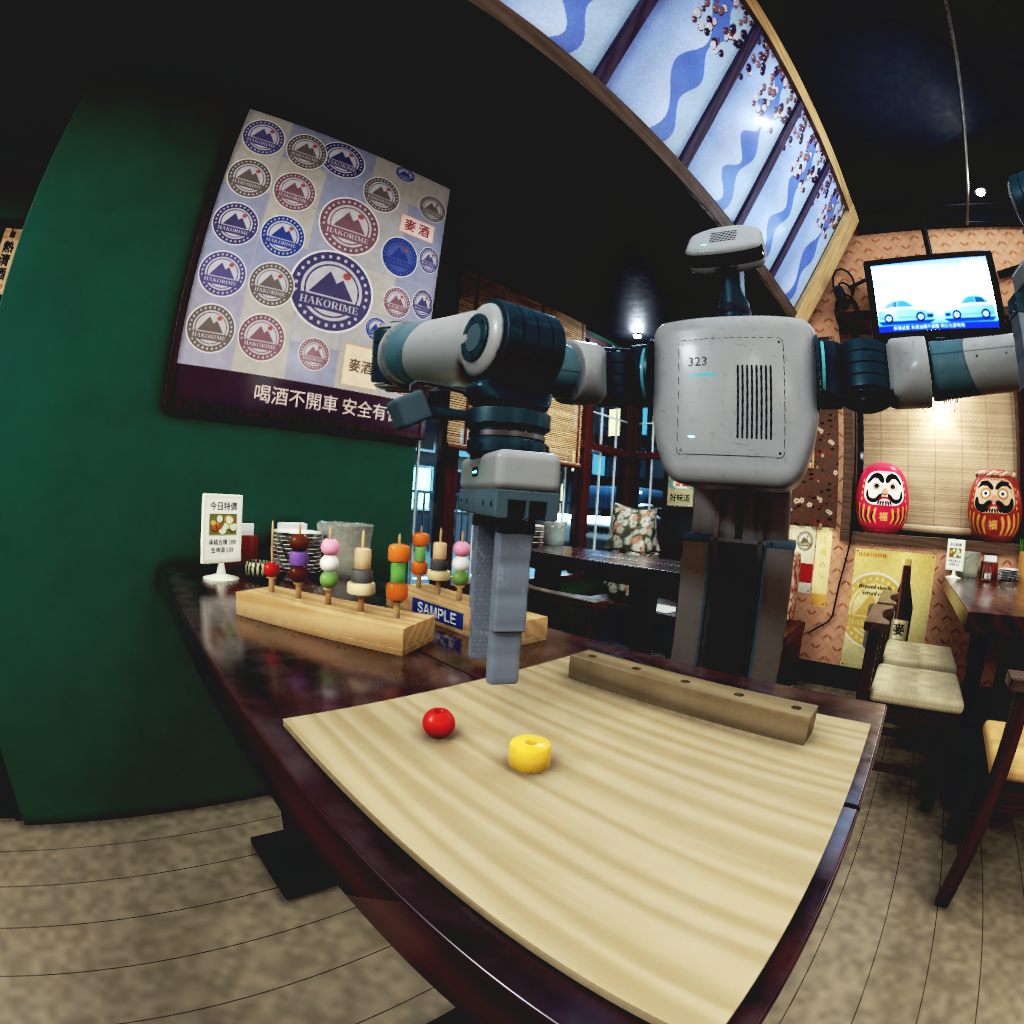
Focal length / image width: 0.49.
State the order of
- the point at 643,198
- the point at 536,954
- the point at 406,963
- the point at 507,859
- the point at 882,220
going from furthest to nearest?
the point at 882,220 → the point at 643,198 → the point at 406,963 → the point at 507,859 → the point at 536,954

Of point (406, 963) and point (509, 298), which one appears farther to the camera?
point (509, 298)

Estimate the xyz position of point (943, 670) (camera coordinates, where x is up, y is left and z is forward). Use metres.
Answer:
(-0.669, -1.822, 1.502)

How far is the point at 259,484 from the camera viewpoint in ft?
4.207

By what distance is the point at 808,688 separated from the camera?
250.7cm

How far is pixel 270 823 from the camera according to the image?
1154 millimetres

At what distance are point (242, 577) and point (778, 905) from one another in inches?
47.68

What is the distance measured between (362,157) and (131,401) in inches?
41.71

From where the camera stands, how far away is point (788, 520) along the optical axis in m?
0.884

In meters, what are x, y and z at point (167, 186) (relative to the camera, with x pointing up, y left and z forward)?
(0.905, 0.958, 0.962)

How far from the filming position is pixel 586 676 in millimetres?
585

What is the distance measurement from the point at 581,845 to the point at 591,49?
167.5 cm

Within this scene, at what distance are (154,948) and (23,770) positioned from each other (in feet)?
2.048

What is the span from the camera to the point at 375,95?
1.109 m

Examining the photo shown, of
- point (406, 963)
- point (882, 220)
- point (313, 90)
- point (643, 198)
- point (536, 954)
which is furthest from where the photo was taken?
point (882, 220)

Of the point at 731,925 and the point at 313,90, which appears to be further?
the point at 313,90

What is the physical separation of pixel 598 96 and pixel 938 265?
2138 mm

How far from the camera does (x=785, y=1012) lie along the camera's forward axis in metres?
0.535

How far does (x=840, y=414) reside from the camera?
2551 mm

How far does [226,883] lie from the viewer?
858mm

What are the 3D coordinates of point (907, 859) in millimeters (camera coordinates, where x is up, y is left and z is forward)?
(-1036, -1179, 911)

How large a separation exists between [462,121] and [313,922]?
87.69 inches

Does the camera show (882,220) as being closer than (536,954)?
No
